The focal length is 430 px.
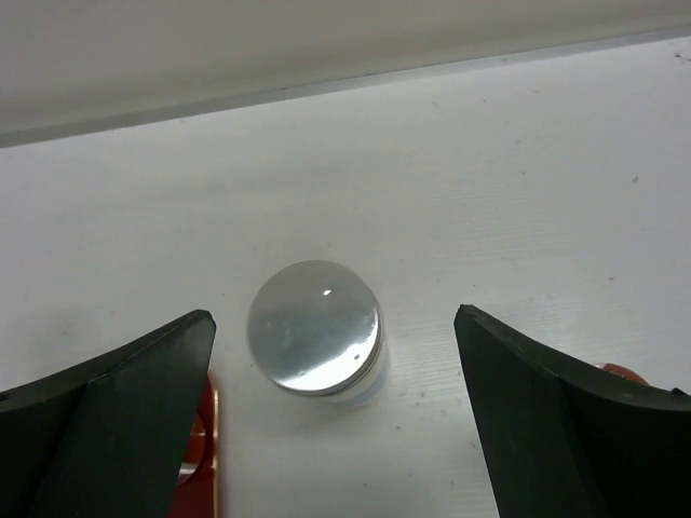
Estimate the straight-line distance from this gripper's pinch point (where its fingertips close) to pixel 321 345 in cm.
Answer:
3.0

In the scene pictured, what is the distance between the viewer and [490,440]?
11.3 cm

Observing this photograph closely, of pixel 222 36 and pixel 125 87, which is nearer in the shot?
pixel 222 36

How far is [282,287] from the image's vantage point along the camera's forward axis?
185 mm

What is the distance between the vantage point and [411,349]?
0.32m

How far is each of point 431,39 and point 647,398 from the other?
0.40 meters

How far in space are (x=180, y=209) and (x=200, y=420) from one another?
18.7cm

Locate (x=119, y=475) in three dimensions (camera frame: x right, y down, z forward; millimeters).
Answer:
(-48, 45, 88)

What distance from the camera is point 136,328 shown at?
13.84 inches

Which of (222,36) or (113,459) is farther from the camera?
(222,36)

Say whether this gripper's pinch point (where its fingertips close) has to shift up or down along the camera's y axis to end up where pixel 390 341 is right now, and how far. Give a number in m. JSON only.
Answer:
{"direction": "down", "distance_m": 0.040}

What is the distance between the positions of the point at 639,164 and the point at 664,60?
0.12 metres

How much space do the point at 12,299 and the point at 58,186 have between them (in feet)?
0.39

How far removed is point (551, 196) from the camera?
34.5 centimetres

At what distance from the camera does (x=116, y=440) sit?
0.287 feet

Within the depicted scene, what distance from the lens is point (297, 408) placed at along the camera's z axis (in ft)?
1.02

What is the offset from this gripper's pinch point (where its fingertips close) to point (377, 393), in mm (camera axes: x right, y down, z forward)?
(27, 76, 159)

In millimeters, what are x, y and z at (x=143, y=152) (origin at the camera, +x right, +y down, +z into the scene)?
(-203, -109, 419)

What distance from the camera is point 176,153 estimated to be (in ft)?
1.35

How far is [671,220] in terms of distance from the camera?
1.069 ft

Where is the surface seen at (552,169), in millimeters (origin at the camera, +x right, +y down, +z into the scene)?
(172, -78, 354)

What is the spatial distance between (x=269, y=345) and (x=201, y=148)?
11.68 inches

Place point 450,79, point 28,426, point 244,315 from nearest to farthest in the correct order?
1. point 28,426
2. point 244,315
3. point 450,79

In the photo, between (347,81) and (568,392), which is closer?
(568,392)

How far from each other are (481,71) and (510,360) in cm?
37.6

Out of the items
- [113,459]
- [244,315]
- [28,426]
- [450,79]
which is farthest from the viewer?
[450,79]

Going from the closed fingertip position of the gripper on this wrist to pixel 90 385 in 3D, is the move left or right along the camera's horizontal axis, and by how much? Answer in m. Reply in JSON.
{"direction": "left", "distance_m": 0.045}
